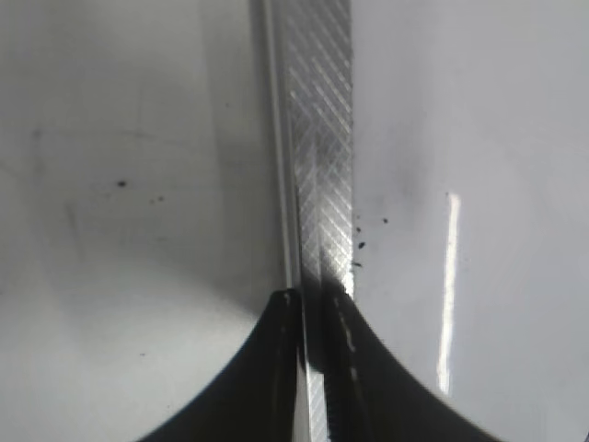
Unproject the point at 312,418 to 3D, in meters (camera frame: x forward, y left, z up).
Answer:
(0.126, -0.005, -0.059)

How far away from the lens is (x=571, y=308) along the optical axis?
0.509 ft

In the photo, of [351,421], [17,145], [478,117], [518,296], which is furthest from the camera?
[518,296]

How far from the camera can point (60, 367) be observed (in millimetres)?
113

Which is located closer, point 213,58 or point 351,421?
point 351,421

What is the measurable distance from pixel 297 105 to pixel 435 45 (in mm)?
38

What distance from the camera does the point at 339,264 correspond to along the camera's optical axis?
115mm

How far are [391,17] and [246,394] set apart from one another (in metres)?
0.085

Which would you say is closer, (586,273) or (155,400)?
(155,400)

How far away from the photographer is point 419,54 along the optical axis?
0.359 ft

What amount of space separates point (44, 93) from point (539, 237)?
0.454 ft

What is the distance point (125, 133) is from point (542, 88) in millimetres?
108

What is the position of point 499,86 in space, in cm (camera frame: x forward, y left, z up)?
(11.9, -5.3, 3.1)

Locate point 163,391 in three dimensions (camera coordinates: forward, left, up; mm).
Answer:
(124, 36, -50)

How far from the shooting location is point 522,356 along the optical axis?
156mm

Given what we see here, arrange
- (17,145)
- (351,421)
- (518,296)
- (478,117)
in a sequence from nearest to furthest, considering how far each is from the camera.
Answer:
(351,421)
(17,145)
(478,117)
(518,296)

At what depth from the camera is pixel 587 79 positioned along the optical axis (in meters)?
0.127

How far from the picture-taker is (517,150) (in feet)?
0.417

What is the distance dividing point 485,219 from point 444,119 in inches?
1.35

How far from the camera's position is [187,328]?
0.393 ft

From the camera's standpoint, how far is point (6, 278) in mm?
103

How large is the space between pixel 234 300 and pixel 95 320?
34 mm
